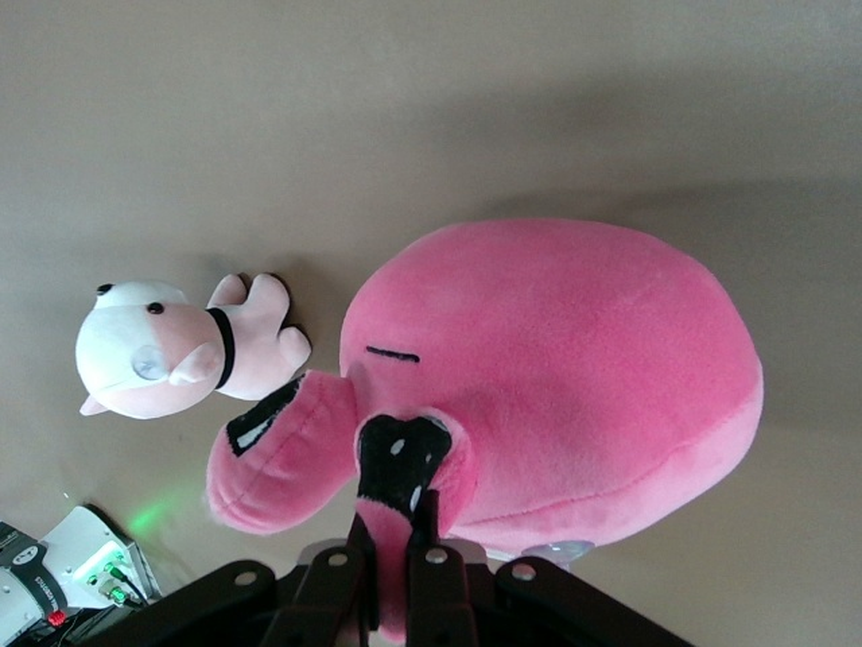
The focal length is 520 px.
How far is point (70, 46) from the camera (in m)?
0.493
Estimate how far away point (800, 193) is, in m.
0.279
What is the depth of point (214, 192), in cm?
48.6
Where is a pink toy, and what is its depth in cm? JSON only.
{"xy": [154, 353], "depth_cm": 38.2}
